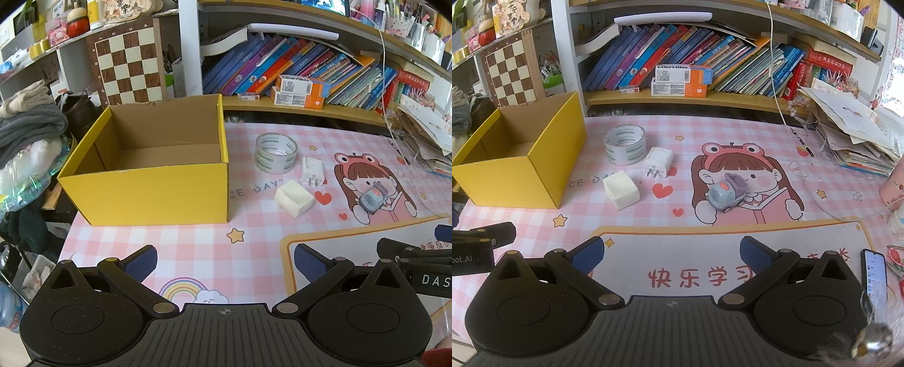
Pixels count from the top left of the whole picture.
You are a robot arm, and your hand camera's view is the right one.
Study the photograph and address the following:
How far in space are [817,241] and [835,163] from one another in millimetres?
270

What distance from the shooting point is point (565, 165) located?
0.349m

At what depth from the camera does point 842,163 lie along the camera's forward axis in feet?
1.331

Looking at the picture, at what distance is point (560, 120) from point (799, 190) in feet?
1.492

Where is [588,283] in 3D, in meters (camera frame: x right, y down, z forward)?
(-0.030, 0.034, 0.066)

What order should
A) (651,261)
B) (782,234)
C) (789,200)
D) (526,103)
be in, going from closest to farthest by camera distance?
(651,261)
(782,234)
(789,200)
(526,103)

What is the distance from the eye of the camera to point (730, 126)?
49.5cm

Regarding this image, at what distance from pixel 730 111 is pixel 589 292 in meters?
0.740

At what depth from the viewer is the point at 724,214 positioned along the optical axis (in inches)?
12.46

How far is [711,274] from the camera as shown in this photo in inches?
9.93

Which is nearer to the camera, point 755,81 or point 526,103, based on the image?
point 526,103

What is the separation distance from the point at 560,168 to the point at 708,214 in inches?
10.12

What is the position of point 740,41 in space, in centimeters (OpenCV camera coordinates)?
(18.9, -40.2, 45.3)

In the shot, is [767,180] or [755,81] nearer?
[767,180]

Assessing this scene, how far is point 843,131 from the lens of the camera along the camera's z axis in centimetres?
29.4

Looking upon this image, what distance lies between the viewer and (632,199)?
1.047ft

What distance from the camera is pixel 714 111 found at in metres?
0.670
